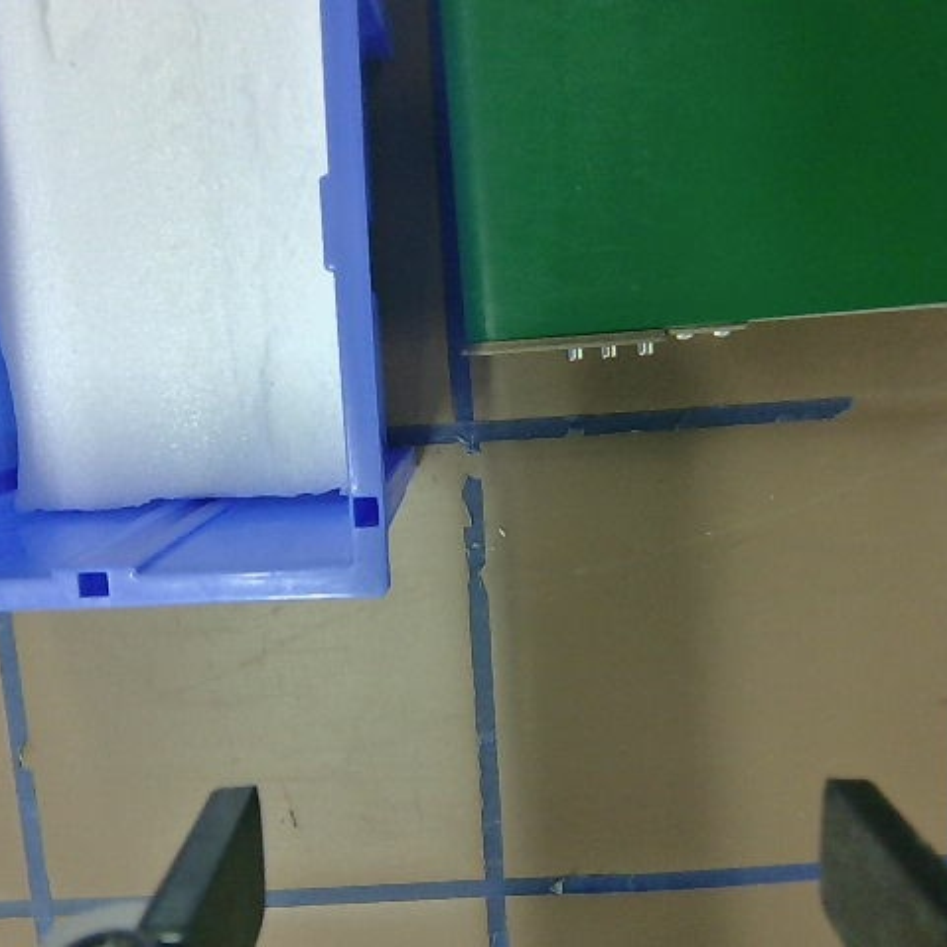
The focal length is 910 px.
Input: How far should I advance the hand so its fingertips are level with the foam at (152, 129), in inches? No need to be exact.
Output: 10
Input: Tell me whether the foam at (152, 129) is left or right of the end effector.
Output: left
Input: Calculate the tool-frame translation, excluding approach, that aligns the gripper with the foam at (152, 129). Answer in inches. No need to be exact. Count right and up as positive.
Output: [-6, 7]
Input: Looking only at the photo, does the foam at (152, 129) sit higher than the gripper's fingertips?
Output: yes
